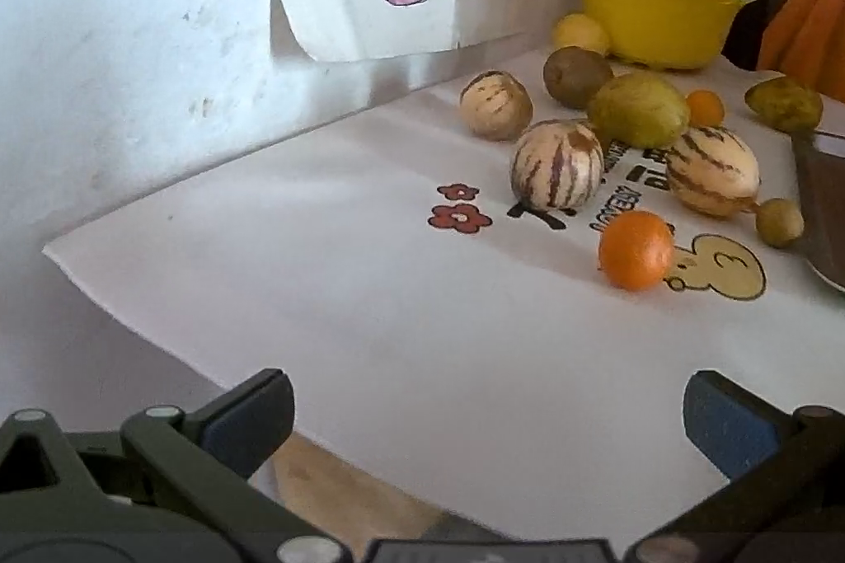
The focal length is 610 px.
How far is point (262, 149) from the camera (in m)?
0.343
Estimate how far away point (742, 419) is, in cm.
10.6
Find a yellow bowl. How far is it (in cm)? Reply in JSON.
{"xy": [654, 25], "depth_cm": 61.8}
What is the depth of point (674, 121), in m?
0.401
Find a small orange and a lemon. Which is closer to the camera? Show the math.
Small orange: at (636, 252), depth: about 24.8 cm
Lemon: at (576, 29), depth: about 62.2 cm
Depths: 24.8 < 62.2
Closer: small orange
